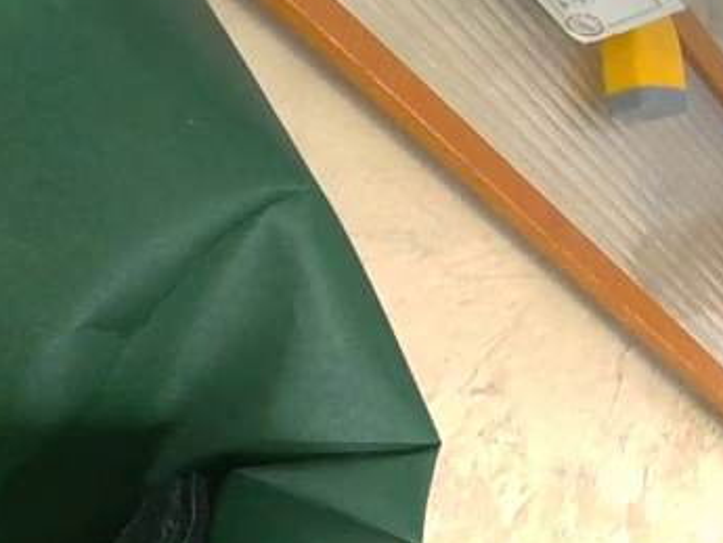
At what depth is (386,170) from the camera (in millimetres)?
383

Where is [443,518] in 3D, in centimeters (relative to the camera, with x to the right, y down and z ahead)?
(3.4, 10.6, 38.5)

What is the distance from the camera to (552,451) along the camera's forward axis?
44.3cm

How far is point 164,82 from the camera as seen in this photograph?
148mm

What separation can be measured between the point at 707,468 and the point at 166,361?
471 millimetres

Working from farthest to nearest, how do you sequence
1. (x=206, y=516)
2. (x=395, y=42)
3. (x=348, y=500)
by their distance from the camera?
(x=395, y=42) > (x=348, y=500) > (x=206, y=516)

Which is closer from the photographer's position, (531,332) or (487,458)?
(487,458)

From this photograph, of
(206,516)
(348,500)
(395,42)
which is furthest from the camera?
(395,42)

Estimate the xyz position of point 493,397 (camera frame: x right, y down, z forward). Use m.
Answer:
(0.058, 0.058, 0.417)

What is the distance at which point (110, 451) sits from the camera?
14.4cm

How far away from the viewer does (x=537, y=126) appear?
0.447m

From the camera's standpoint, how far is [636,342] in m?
0.504

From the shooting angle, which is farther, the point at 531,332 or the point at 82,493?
the point at 531,332

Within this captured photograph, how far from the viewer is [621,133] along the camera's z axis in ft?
1.642

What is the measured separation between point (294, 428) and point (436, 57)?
28.7cm

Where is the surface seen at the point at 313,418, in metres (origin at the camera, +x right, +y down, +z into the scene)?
(-0.008, 0.024, 0.148)

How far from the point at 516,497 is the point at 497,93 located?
18.6 centimetres

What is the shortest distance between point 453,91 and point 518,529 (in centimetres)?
20.1

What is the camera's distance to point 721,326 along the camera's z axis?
554 mm

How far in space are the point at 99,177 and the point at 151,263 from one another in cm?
1.6

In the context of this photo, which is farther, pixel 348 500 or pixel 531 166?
pixel 531 166

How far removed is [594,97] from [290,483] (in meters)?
0.383

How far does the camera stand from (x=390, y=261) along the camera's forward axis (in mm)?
380
